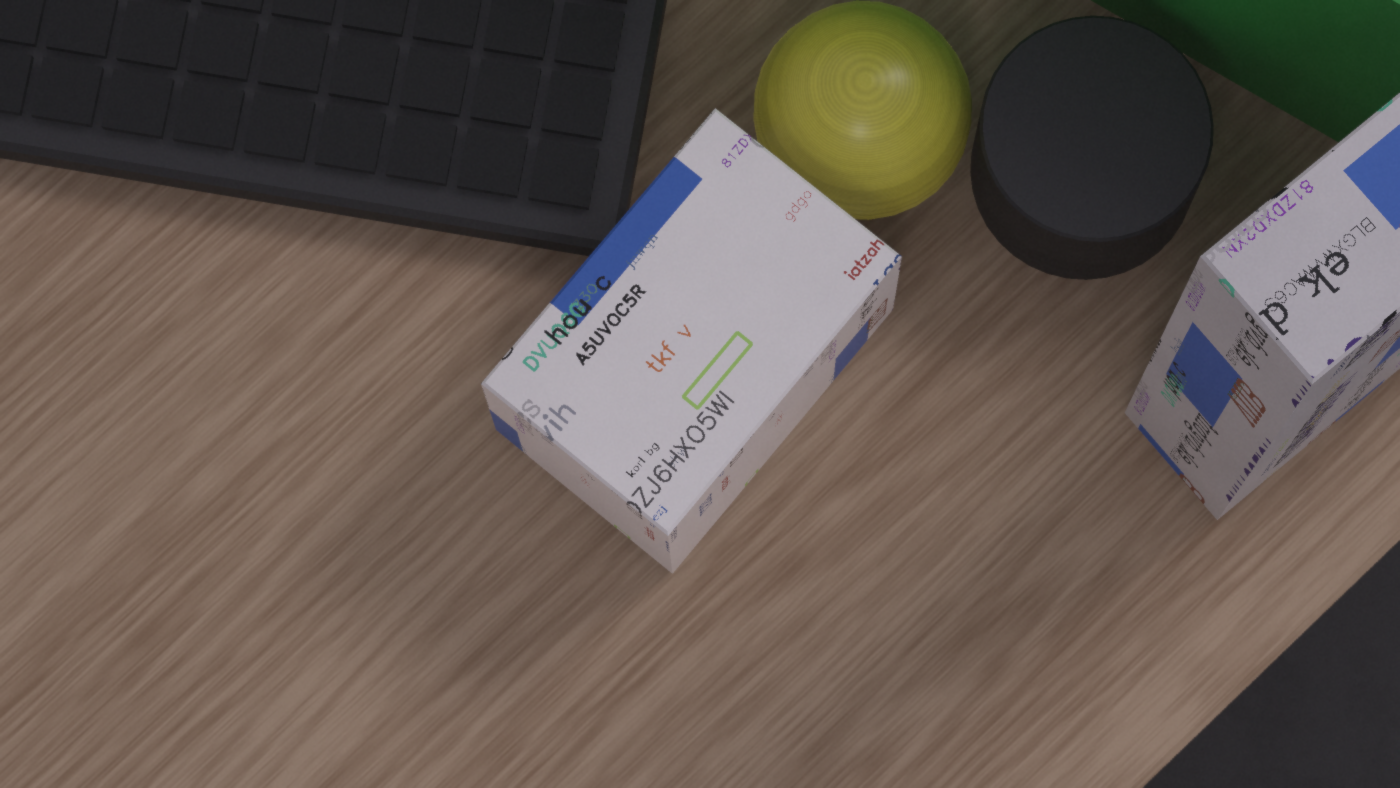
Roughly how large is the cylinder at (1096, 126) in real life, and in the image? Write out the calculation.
Physical span ~ 7.1 cm
Edge pixels: (1059, 276), (1123, 19)
Span in pixels = sqrt((1123 - 1059)**2 + (276 - 19)**2) = 265 px
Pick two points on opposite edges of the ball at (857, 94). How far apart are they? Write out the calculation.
Physical span ~ 5.5 cm
Edge pixels: (784, 36), (953, 170)
Span in pixels = sqrt((953 - 784)**2 + (170 - 36)**2) = 216 px
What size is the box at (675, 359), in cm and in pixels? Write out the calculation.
Physical span ~ 10.2 cm
Edge pixels: (568, 488), (817, 190)
Span in pixels = sqrt((817 - 568)**2 + (488 - 190)**2) = 388 px
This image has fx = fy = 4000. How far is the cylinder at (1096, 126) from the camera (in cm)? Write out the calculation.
Depth = focal length * physical span / span in pixels = 4000 * 7.1 / 265 = 107.2 cm
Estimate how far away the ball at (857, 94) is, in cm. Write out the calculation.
Depth = focal length * physical span / span in pixels = 4000 * 5.5 / 216 = 101.9 cm
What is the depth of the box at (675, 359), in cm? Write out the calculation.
Depth = focal length * physical span / span in pixels = 4000 * 10.2 / 388 = 105.2 cm
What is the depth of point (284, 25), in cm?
105.8
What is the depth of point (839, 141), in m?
1.011
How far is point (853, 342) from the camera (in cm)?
103.1
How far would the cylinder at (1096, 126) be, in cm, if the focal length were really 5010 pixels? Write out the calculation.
Depth = focal length * physical span / span in pixels = 5010 * 7.1 / 265 = 134.2 cm
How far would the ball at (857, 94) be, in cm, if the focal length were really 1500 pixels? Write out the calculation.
Depth = focal length * physical span / span in pixels = 1500 * 5.5 / 216 = 38.2 cm
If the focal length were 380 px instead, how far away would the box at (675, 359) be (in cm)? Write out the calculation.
Depth = focal length * physical span / span in pixels = 380 * 10.2 / 388 = 10.0 cm
